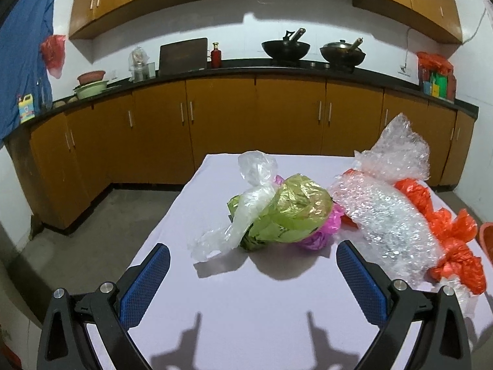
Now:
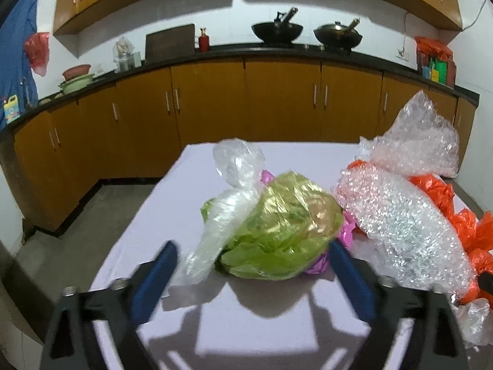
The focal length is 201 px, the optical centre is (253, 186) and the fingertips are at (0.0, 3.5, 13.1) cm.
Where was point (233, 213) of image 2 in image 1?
[257, 201]
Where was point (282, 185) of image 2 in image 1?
[292, 182]
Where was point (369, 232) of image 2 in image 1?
[353, 217]
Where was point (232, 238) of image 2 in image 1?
[257, 217]
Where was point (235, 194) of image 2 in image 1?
[258, 189]
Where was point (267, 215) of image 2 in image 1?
[282, 201]
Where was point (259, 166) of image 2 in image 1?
[273, 172]
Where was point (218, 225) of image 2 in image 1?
[247, 209]
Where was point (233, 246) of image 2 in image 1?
[258, 223]
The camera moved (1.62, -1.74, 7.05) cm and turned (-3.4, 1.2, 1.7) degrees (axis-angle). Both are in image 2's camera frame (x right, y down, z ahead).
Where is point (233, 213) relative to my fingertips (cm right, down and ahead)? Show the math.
Match in image 1: (257, 201)
Lens distortion: small
Without the rotation = (257, 201) rotated by (3.4, -1.2, -1.7) degrees = (253, 189)
Disparity in y = 189 - 213 = -24 px
Pixels from centre = 189 - 186 = 3 px
Depth = (focal length * move down - pixels from centre * move ahead) / disparity = (201 * (-1.74) - 3 * 7.05) / (-24) = (-349.74 - 21.15) / (-24) = -370.89 / (-24) = 15.5 cm
Right of the camera = (x - centre x) * depth / focal length = (233 - 253) * 15.5 / 201 = -1.5 cm
Down from the camera = (y - centre y) * depth / focal length = (213 - 186) * 15.5 / 201 = 2.1 cm
Offset = (right, down, depth) - fingertips = (-1.5, 2.1, 15.5) - (0.0, 3.5, 13.1) = (-1.5, -1.4, 2.4) cm
Between the fingers? no
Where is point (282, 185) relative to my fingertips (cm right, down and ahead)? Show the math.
Match in image 1: (292, 182)
Lens distortion: small
Without the rotation = (292, 182) rotated by (3.4, -1.2, -1.7) degrees = (287, 169)
Disparity in y = 169 - 185 = -16 px
Pixels from centre = 169 - 186 = -17 px
Depth = (focal length * move down - pixels from centre * move ahead) / disparity = (201 * (-1.74) - (-17) * 7.05) / (-16) = (-349.74 - (-119.85)) / (-16) = -229.89 / (-16) = 14.4 cm
Right of the camera = (x - centre x) * depth / focal length = (282 - 253) * 14.4 / 201 = 2.1 cm
Down from the camera = (y - centre y) * depth / focal length = (185 - 186) * 14.4 / 201 = -0.1 cm
Offset = (right, down, depth) - fingertips = (2.1, -0.1, 14.4) - (0.0, 3.5, 13.1) = (2.1, -3.6, 1.3) cm
Between the fingers? no
